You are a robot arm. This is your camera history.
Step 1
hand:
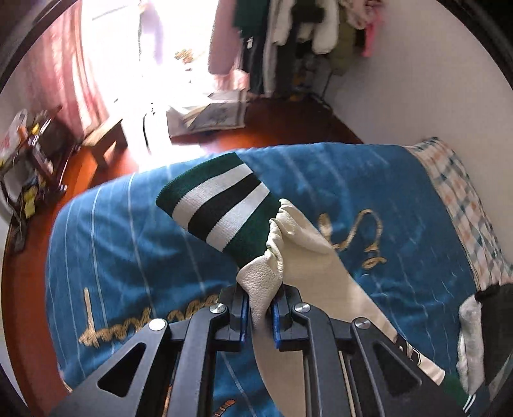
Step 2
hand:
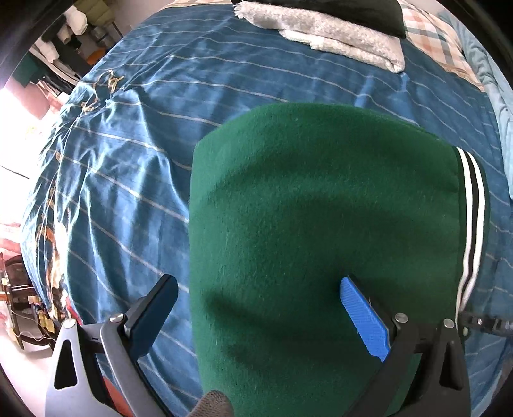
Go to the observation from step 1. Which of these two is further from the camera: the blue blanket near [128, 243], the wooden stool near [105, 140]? the wooden stool
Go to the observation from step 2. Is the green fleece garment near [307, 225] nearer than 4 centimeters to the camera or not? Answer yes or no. no
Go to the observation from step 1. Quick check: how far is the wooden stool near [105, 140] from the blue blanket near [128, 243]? 86.5 centimeters
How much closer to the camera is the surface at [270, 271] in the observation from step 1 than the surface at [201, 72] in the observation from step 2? 15.6 centimeters
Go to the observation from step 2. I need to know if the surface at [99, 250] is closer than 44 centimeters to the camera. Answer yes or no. yes
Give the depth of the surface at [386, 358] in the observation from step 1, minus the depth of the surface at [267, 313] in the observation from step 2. -6.0 centimeters
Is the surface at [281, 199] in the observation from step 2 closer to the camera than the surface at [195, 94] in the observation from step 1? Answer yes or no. yes
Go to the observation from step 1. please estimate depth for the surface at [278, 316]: 7.4 centimeters
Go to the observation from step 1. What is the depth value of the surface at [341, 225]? 28.2 centimeters
